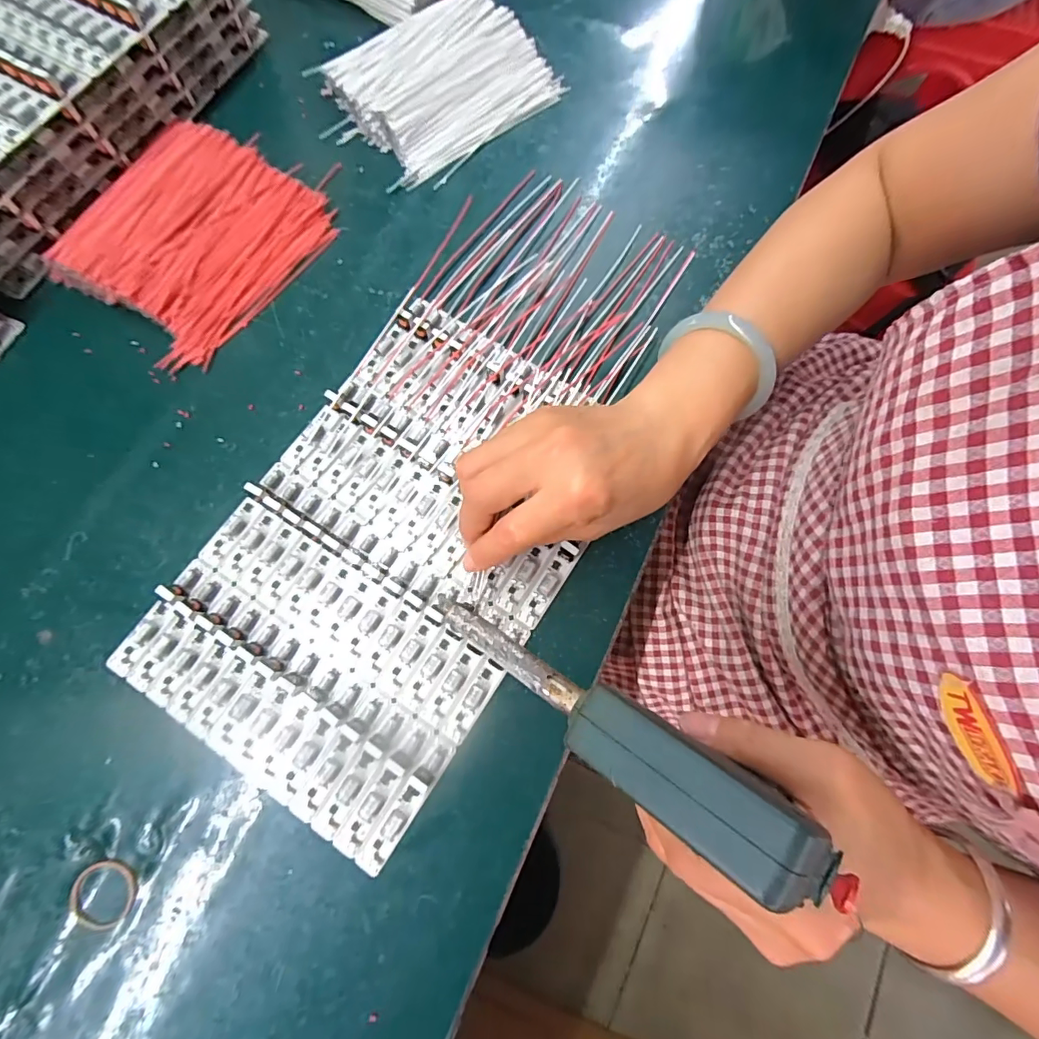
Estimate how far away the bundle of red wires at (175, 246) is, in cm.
33.9
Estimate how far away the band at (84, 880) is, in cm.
24.8
